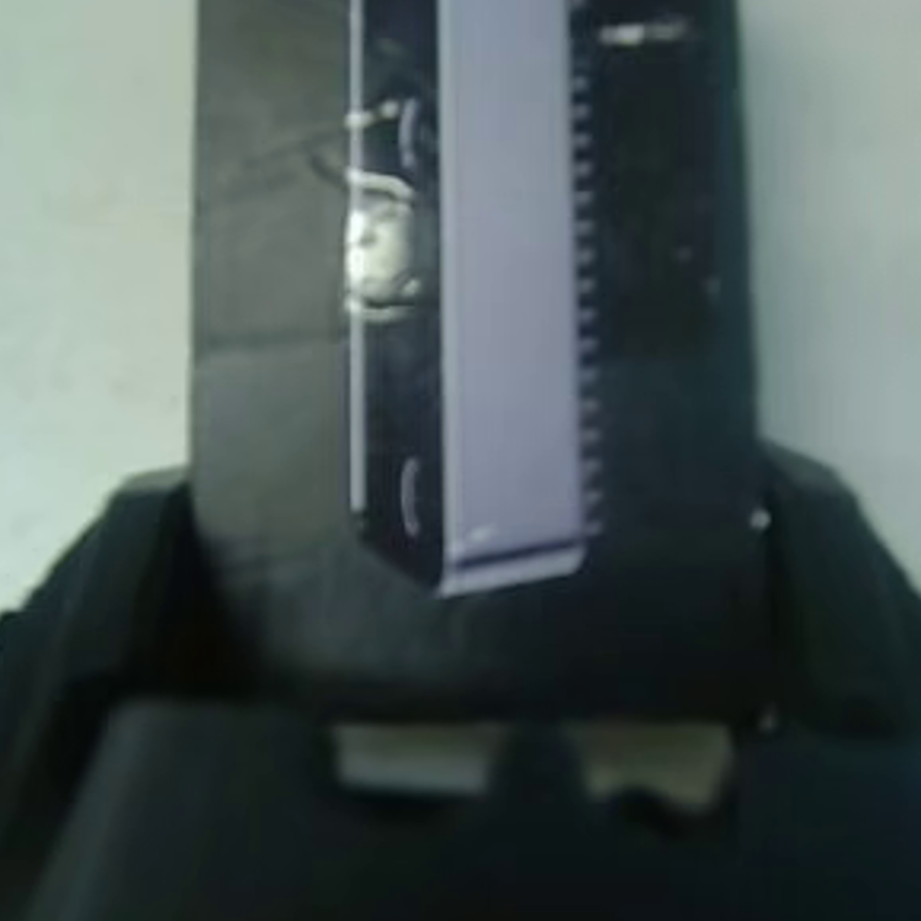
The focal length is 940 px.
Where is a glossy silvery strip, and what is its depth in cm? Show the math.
Position in the image: (511, 167)
Opposite edges: (440, 188), (571, 186)
Size in pixels = √((571 − 440)² + (188 − 186)²) = 131 px
True size ≈ 1.3 cm
Distance = focal length × true size / size in pixels = 940 × 1.3 / 131 = 9.3 cm
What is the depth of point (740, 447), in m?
0.090
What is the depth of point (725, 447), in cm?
9.0
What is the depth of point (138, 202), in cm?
13.8
